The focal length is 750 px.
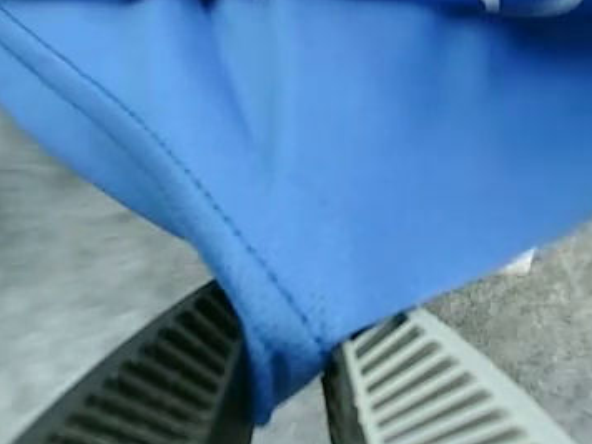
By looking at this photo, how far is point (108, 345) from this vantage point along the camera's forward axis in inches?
8.09

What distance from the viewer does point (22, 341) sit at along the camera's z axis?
20.5cm

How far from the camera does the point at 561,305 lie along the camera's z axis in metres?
0.203

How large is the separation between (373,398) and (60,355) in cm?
13.1

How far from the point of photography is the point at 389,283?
0.393ft

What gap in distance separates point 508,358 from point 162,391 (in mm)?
130

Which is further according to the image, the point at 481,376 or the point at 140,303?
the point at 140,303

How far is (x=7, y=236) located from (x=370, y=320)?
121 mm

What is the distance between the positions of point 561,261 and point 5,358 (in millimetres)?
149

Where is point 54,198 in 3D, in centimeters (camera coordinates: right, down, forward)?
(-6.3, -0.6, 19.9)

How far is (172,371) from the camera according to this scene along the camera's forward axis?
10.3 cm

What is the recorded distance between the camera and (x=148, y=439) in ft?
0.299

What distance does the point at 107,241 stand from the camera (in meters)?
0.201

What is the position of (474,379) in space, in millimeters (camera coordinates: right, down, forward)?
(23, 20, 97)

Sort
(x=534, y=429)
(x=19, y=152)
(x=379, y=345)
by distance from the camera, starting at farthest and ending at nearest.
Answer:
1. (x=19, y=152)
2. (x=379, y=345)
3. (x=534, y=429)

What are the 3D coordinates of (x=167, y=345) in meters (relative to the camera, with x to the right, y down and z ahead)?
(-0.018, 0.017, 0.107)

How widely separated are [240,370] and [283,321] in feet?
0.034

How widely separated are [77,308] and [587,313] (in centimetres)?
13.6

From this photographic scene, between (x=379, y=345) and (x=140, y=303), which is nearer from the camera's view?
(x=379, y=345)

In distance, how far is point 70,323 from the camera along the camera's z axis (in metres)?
0.204

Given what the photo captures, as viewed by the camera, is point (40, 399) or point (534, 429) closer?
point (534, 429)

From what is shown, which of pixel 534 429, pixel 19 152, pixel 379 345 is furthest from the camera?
pixel 19 152

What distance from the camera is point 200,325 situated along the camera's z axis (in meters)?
0.114
